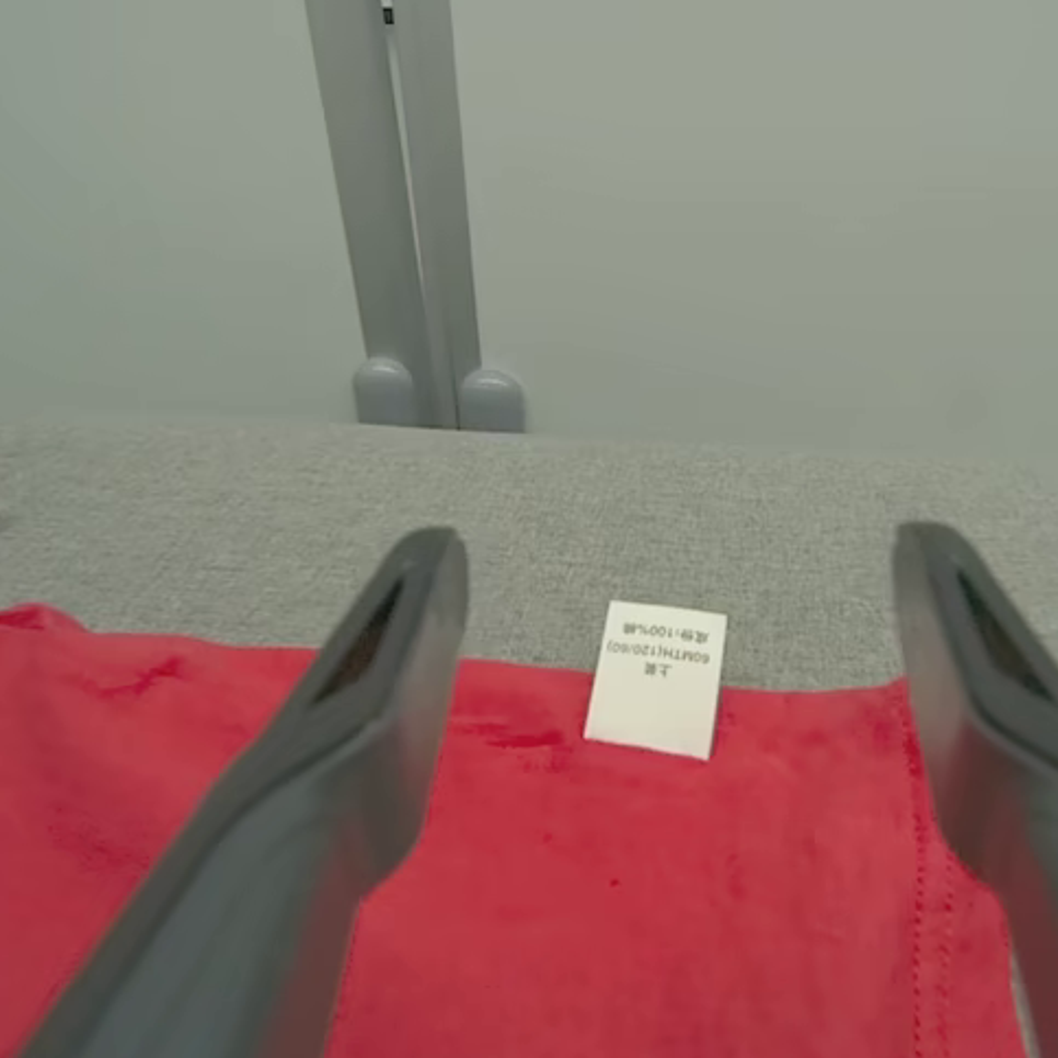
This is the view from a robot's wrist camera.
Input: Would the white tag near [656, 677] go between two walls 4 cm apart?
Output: Yep
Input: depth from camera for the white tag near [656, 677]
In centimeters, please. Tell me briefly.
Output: The camera is separated from the white tag near [656, 677] by 23.3 cm.
